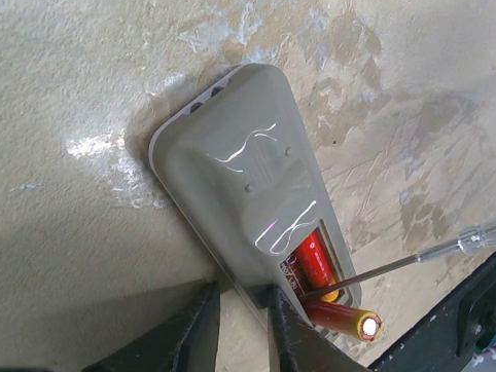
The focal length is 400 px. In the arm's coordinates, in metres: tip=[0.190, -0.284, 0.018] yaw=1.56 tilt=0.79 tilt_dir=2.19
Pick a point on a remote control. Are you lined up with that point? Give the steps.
Remote control: at (238, 178)
Spot straight below the gripper: (242, 293)
Error right in the image ≈ -0.009 m
Error up in the image ≈ 0.048 m
Image right, in the arm's axes = (cos(yaw), sin(yaw)) = (cos(1.56), sin(1.56)) = (0.011, 1.000)
Image up, in the arm's axes = (-sin(yaw), cos(yaw)) = (-1.000, 0.011)
Move = error right × image right + error up × image up = -0.009 × (0.011, 1.000) + 0.048 × (-1.000, 0.011) = (-0.048, -0.008) m
Goal = tip + move = (0.190, -0.284) + (-0.048, -0.008) = (0.142, -0.292) m
Distance to move = √((-0.048)² + (-0.008)²) = 0.049 m
Lined up (within 0.02 m)? 0.049 ≥ 0.02, so no
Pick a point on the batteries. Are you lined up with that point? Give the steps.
Batteries: at (314, 262)
Spot straight below the gripper: (242, 293)
Error right in the image ≈ 0.030 m
Error up in the image ≈ 0.006 m
Image right, in the arm's axes = (cos(yaw), sin(yaw)) = (cos(1.56), sin(1.56)) = (0.011, 1.000)
Image up, in the arm's axes = (-sin(yaw), cos(yaw)) = (-1.000, 0.011)
Move = error right × image right + error up × image up = 0.030 × (0.011, 1.000) + 0.006 × (-1.000, 0.011) = (-0.006, 0.030) m
Goal = tip + move = (0.190, -0.284) + (-0.006, 0.030) = (0.184, -0.254) m
Distance to move = √((-0.006)² + 0.030²) = 0.031 m
Lined up (within 0.02 m)? 0.031 ≥ 0.02, so no
